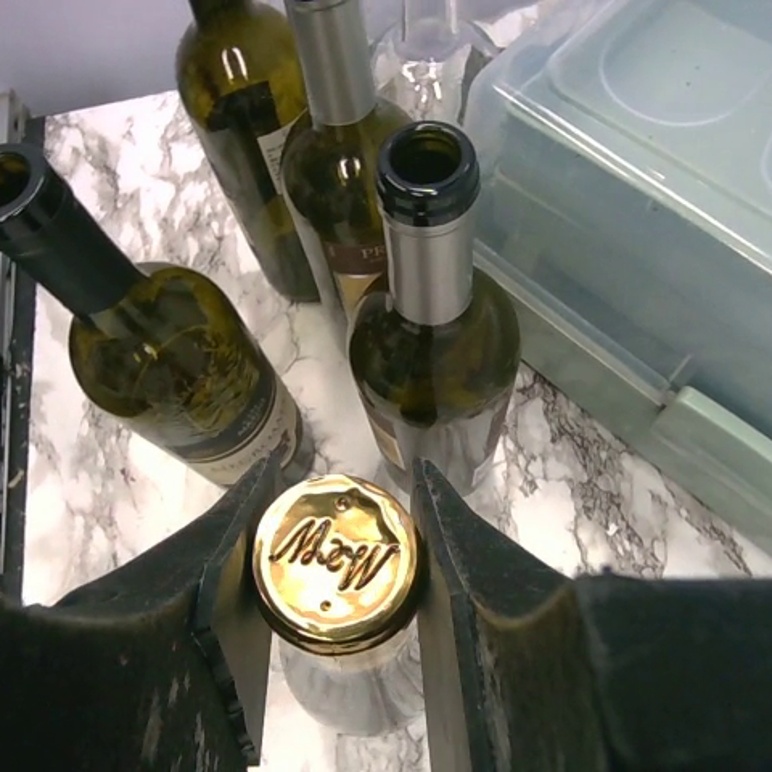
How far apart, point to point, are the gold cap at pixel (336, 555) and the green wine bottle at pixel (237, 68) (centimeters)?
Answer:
27.7 centimetres.
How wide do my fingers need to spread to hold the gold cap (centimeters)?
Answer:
2.7 centimetres.
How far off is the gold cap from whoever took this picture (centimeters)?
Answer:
10.2 centimetres.
